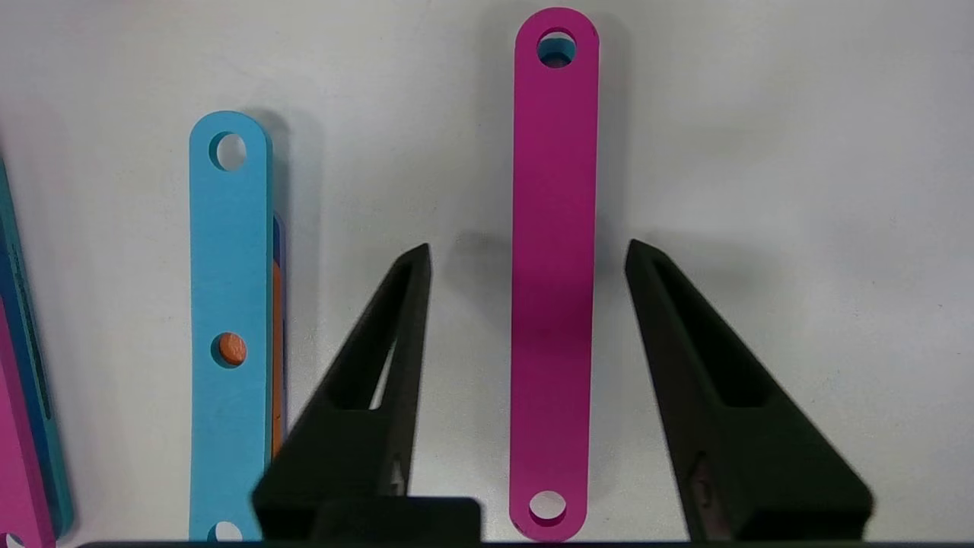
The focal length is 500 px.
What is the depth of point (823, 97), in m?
0.124
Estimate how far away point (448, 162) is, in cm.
13.0
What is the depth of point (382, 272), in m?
0.133
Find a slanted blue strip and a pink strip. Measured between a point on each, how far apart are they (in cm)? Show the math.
Slanted blue strip: at (231, 211), depth ≈ 12.2 cm
Pink strip: at (556, 92), depth ≈ 11.6 cm
Offset in the image plane ≈ 8.4 cm
Depth offset = 12.2 − 11.6 = 0.6 cm
Straight-line distance = √(offset in the image plane² + depth offset²) = √(8.4² + 0.6²) = 8.4 cm
